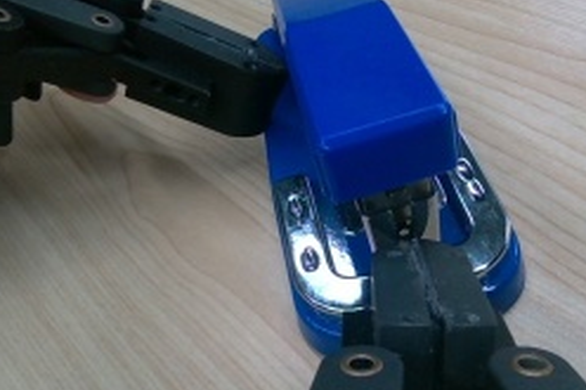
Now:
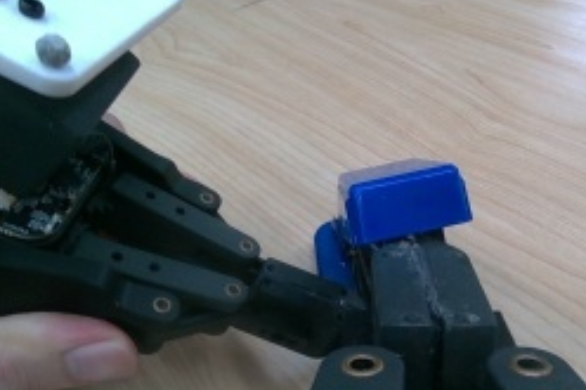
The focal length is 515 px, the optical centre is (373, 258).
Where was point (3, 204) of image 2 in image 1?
out of view
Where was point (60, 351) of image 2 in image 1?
out of view
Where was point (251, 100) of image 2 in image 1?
out of view
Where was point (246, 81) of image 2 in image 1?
out of view
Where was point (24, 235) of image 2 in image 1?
out of view
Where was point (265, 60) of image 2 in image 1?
out of view
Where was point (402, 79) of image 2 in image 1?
out of view
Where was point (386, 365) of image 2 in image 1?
on the gripper
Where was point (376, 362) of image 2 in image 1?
on the gripper
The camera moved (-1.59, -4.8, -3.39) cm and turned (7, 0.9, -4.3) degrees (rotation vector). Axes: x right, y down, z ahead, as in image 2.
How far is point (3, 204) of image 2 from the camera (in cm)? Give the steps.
Same point in image 1: out of view, so can't triangulate
Depth by eye ~ 12.1 cm
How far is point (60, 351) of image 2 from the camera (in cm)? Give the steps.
Same point in image 1: out of view, so can't triangulate
Depth by eye ~ 12.7 cm
